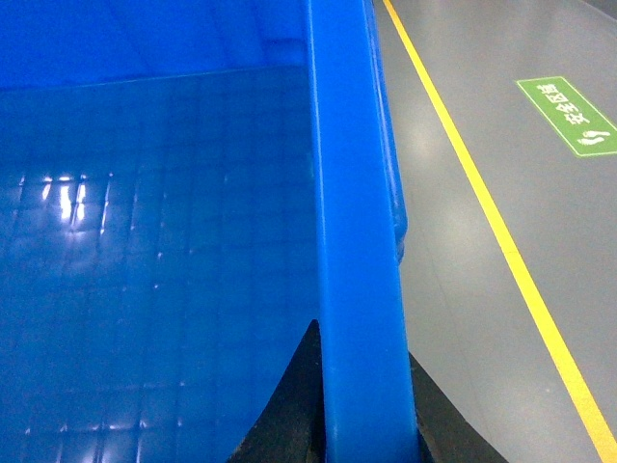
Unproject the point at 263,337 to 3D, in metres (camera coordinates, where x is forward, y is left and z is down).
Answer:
(0.227, 0.030, 0.058)

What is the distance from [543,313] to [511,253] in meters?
0.240

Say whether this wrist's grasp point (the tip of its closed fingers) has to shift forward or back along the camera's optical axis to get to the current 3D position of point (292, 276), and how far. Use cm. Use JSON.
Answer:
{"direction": "forward", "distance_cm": 13.6}

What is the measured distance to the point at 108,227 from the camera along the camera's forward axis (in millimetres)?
261

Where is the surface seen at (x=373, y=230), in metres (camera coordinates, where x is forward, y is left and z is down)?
(0.076, -0.011, -0.002)

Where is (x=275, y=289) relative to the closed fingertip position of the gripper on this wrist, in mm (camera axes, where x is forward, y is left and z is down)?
(134, 34, 8)

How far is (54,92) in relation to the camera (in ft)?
0.976

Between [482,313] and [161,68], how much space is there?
1221mm

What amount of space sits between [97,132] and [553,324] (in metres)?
1.369

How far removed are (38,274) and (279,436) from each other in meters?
0.258

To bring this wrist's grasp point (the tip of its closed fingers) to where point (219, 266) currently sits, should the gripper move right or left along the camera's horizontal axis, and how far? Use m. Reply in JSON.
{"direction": "left", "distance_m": 0.070}

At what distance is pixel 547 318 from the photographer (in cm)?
124.0

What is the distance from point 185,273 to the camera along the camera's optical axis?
0.244 m

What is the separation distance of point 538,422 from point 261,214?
1.170 meters

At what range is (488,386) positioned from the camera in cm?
111.7

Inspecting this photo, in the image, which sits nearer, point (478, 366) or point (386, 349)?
point (386, 349)

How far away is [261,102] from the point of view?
283 millimetres

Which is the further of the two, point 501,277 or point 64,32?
point 501,277

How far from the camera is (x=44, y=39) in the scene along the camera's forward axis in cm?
25.8

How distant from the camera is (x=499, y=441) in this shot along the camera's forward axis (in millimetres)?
1031

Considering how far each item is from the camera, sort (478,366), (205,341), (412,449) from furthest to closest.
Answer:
(478,366) > (205,341) > (412,449)

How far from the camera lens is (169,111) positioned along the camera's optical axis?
286 millimetres

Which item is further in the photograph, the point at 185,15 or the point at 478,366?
the point at 478,366

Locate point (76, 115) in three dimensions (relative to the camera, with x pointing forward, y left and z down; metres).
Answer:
(0.290, 0.180, -0.093)

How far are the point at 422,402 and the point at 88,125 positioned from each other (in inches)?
12.17

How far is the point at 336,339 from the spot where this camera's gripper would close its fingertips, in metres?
0.035

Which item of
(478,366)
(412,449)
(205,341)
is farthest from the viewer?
(478,366)
